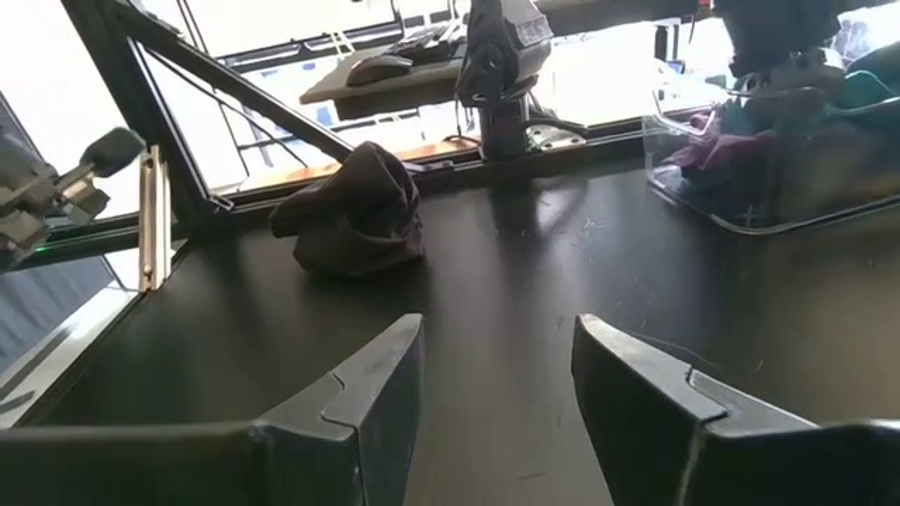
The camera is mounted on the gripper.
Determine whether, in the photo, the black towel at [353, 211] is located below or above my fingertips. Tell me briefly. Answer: In the photo, the black towel at [353, 211] is above the fingertips.
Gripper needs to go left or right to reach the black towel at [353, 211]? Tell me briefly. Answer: Easy: left.
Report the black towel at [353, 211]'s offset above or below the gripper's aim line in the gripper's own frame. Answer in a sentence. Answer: Move 0.040 m down.
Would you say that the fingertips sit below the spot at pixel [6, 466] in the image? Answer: No.
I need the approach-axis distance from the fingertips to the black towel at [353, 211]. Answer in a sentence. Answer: That'd be 0.250 m.
